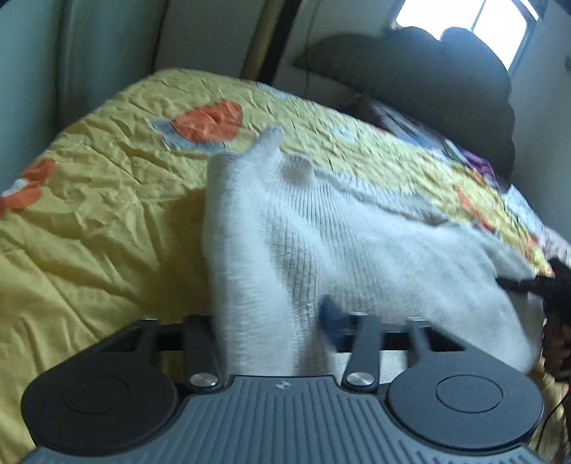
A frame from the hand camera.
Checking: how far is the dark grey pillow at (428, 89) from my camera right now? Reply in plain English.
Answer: Looking through the camera, the dark grey pillow at (428, 89) is about 128.8 cm away.
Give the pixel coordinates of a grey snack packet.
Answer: I don't see any grey snack packet in this image.
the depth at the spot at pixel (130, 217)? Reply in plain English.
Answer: The camera is separated from the spot at pixel (130, 217) by 17.9 cm.
